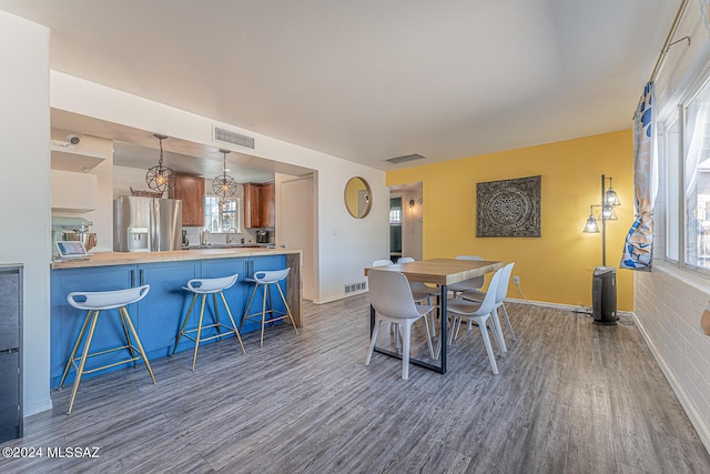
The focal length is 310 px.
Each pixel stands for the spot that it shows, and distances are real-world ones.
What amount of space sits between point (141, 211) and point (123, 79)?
2587mm

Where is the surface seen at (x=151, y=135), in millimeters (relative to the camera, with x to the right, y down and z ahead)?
(-2041, -1012, 3092)

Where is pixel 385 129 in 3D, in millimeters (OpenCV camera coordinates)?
(376, -1328, 3805)

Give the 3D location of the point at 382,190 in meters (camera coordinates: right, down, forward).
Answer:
(0.55, -0.94, 6.24)

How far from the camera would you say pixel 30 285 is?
1.85 m

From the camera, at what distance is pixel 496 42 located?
2100 mm

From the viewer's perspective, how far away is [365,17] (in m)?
1.86

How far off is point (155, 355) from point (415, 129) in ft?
11.8

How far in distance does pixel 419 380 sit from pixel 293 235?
370 centimetres

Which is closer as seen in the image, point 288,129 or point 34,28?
point 34,28

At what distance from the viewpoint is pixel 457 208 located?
17.5 ft

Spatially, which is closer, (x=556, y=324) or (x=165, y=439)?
(x=165, y=439)

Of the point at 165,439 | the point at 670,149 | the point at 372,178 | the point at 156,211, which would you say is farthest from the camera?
the point at 372,178

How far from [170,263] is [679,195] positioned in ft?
13.6

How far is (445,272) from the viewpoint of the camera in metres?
2.49

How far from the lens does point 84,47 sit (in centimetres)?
214

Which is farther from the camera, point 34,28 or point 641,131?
point 641,131

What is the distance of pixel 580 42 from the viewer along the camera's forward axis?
2.10m

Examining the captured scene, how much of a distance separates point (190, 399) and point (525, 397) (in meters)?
2.22

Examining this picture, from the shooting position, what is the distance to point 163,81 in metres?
2.59

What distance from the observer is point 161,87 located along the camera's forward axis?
268 cm

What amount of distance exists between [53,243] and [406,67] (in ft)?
10.1

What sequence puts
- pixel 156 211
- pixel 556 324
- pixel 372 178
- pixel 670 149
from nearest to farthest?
pixel 670 149, pixel 556 324, pixel 156 211, pixel 372 178
